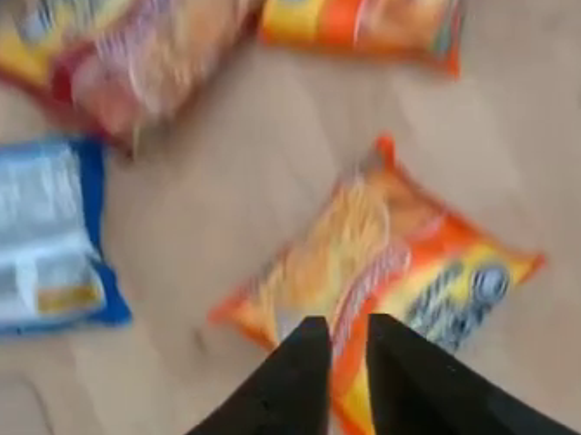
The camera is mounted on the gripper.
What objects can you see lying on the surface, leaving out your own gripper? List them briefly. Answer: Several colourful snack-style packets
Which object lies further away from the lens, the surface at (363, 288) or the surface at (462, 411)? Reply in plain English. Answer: Comparing how far the surface at (363, 288) and the surface at (462, 411) are from the camera, the farther is the surface at (363, 288).
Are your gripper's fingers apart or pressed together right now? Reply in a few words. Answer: Slightly apart
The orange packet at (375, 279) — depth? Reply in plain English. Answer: As far as I can tell, the orange packet at (375, 279) is 0.289 meters from the camera.
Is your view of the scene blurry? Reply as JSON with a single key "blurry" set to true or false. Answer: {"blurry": true}
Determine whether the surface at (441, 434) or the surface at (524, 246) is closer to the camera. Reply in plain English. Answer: Looking at the surface at (441, 434) and the surface at (524, 246), what sits nearer the lens is the surface at (441, 434).
